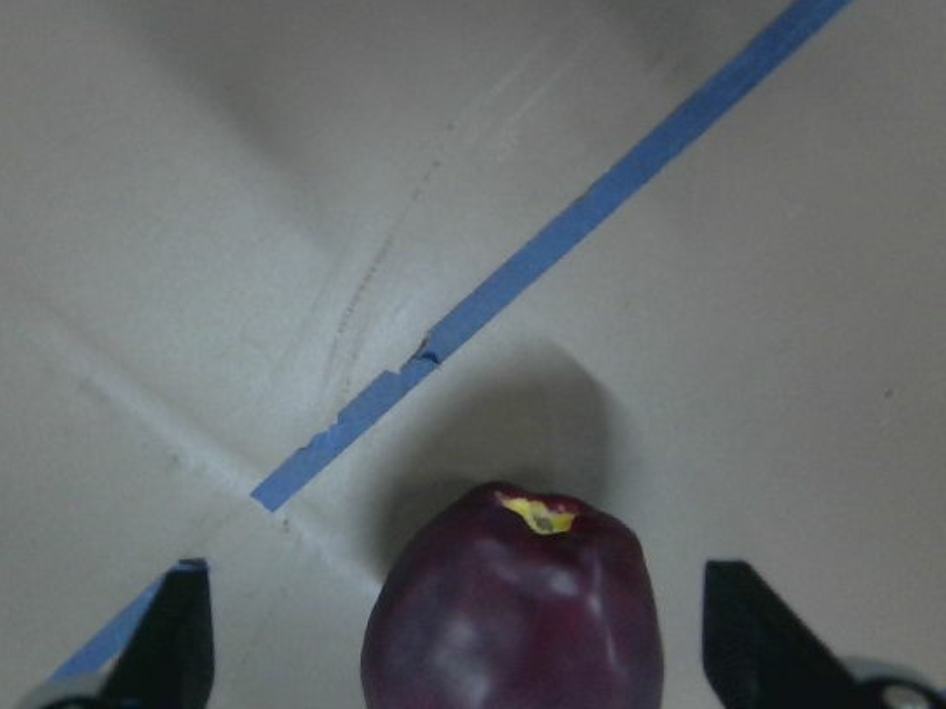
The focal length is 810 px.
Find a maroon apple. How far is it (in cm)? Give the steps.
Location: (509, 607)
Endpoints: (380, 595), (652, 595)
Size in the image = 652 − 380 = 272 px
Real size ≈ 7.0 cm
Distance = focal length × real size / size in the image = 810 × 7.0 / 272 = 20.8 cm
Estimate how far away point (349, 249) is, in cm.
21.4
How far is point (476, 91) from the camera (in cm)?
19.9
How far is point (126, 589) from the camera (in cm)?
25.5
